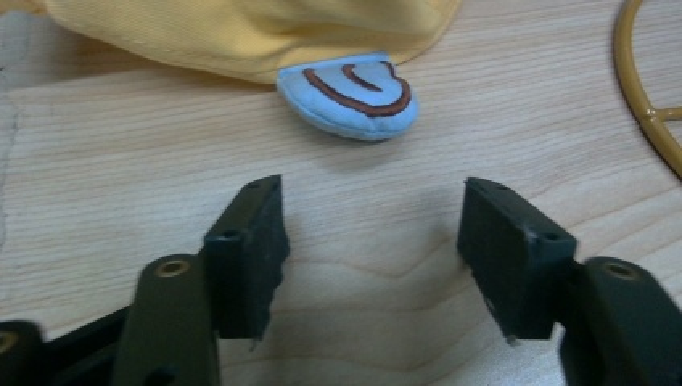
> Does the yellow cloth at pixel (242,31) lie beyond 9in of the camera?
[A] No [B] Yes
[A] No
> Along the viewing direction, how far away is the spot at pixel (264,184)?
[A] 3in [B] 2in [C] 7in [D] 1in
[A] 3in
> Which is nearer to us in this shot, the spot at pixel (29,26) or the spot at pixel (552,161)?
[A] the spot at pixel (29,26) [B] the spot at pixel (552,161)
[B] the spot at pixel (552,161)
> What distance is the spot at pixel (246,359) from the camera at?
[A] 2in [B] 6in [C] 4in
[C] 4in
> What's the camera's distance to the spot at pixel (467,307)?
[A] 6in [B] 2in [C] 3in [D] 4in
[D] 4in
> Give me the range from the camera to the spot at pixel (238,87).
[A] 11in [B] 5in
[B] 5in
